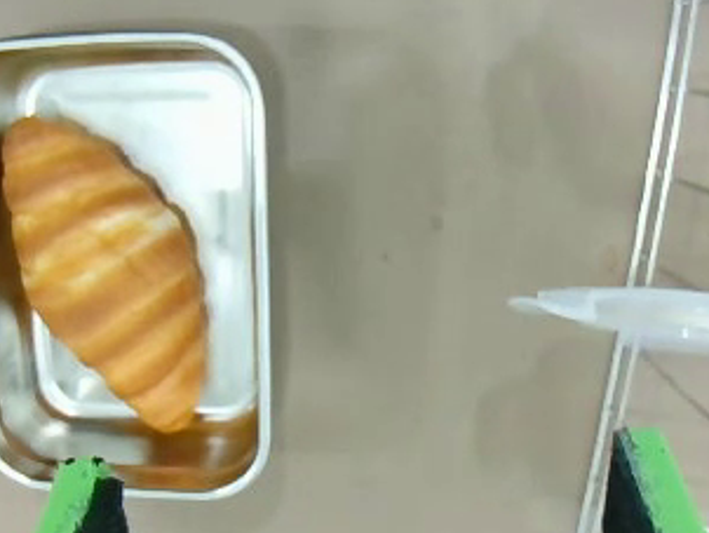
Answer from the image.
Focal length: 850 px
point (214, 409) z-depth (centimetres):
38.8
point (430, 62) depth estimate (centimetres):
34.6
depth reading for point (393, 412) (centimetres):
38.6
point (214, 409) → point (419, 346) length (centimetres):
9.8
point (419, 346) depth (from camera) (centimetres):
37.7
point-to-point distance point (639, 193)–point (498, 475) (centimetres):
14.6
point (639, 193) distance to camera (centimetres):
35.7
